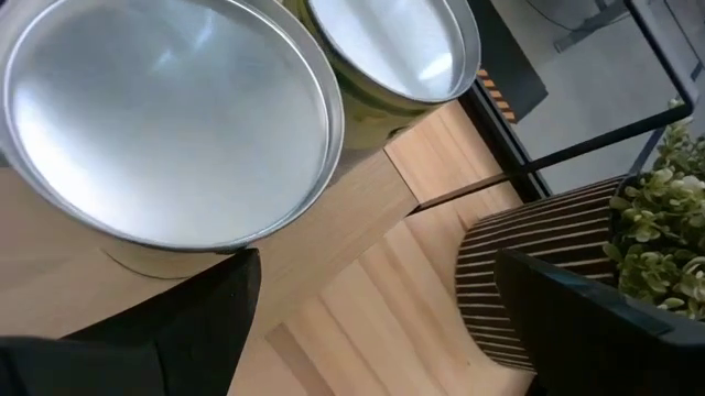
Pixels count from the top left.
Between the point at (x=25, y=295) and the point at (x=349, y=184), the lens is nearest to the point at (x=25, y=295).
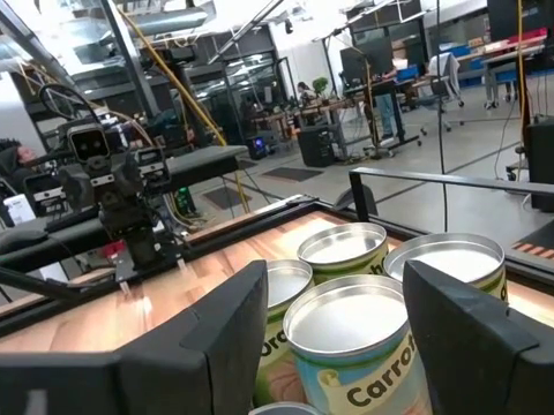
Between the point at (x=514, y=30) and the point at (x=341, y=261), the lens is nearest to the point at (x=341, y=261).
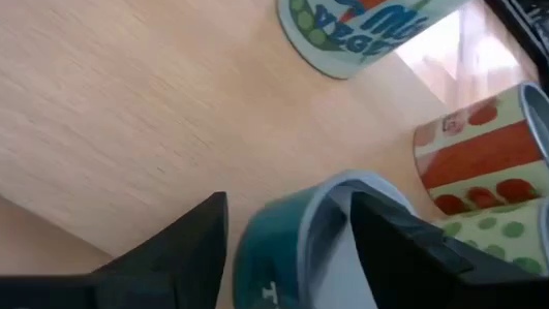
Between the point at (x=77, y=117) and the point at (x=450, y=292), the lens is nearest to the point at (x=450, y=292).
